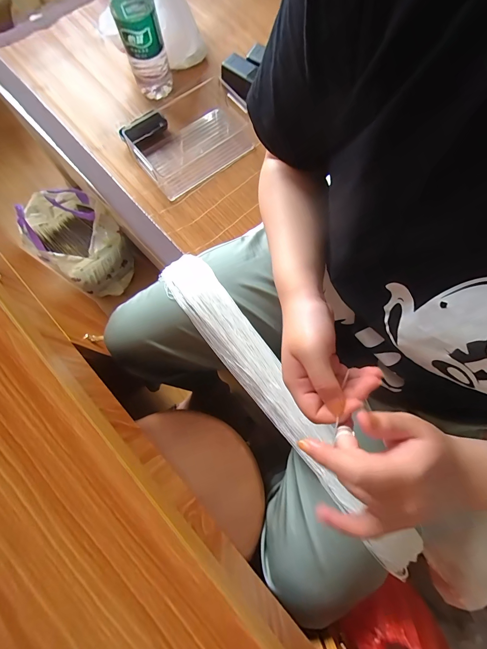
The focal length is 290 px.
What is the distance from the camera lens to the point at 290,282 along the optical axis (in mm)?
300

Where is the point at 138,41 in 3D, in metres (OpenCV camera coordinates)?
(-0.213, -0.574, 0.585)

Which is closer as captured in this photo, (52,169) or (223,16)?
(223,16)

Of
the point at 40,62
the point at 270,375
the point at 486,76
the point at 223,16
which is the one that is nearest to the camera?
the point at 486,76

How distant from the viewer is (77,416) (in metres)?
0.203

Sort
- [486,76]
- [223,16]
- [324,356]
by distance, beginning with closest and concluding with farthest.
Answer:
[486,76], [324,356], [223,16]

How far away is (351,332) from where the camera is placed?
348 mm

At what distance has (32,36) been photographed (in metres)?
0.707

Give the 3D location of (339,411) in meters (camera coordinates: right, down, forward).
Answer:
(0.083, 0.075, 0.250)

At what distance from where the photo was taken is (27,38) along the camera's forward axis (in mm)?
691

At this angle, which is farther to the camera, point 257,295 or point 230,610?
point 257,295

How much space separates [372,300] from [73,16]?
3.404ft

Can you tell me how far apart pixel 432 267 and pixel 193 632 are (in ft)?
0.957

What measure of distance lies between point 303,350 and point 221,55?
36.63 inches

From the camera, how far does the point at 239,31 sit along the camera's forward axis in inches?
32.14

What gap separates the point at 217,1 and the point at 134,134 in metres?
0.522

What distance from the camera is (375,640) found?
37.5 cm

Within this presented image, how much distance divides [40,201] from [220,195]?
57.6 centimetres

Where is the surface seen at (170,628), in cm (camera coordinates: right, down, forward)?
(-4.3, 17.9, 17.0)

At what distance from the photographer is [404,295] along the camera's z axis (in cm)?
25.7

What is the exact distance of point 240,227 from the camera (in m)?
0.648

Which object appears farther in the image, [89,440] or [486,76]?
[89,440]

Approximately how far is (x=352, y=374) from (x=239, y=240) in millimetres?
273
